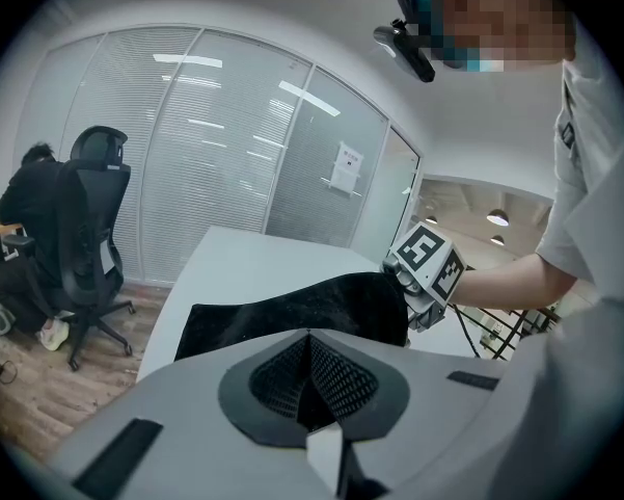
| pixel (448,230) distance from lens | 283 cm |
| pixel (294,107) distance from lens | 110 cm |
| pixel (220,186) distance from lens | 110 cm |
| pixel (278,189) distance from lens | 131 cm |
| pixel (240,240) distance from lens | 69 cm |
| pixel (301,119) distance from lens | 116 cm |
